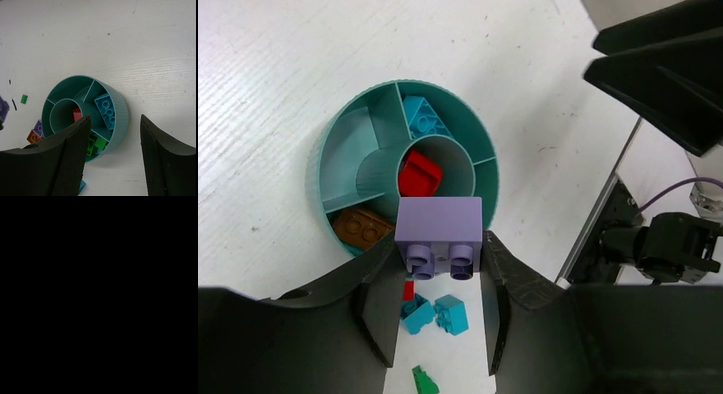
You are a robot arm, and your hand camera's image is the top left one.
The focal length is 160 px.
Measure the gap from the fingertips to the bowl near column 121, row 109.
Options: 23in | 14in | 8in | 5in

5in

